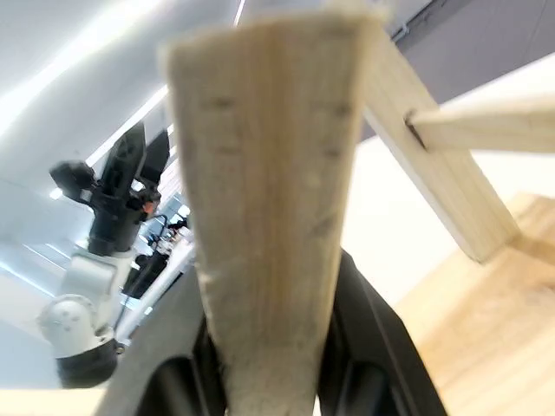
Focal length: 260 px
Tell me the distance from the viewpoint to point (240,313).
5.7 cm.
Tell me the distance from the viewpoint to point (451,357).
18.0 cm.
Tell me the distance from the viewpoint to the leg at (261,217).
4.9 cm.
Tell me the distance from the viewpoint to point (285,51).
3.8 cm.
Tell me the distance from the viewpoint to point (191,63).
3.8 cm.
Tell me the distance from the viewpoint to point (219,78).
3.9 cm.
